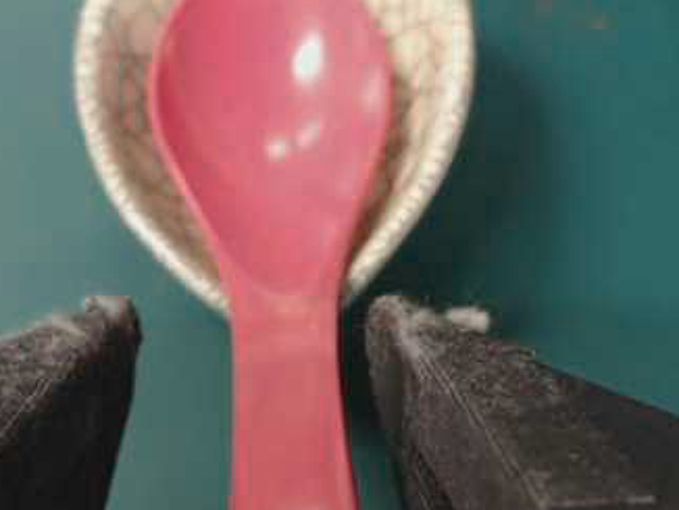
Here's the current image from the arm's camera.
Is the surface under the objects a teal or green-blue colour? Yes, it is teal.
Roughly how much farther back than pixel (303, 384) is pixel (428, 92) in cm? 3.0
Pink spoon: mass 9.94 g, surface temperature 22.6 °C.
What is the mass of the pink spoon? The pink spoon has a mass of 9.94 g.
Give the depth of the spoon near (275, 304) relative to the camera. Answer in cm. 18.5
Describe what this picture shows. A pink spoon lies over a cream-coloured spoon-rest-like dish with a cracked pattern on a teal surface, between two dark gripper fingers.
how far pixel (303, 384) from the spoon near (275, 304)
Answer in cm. 1.3
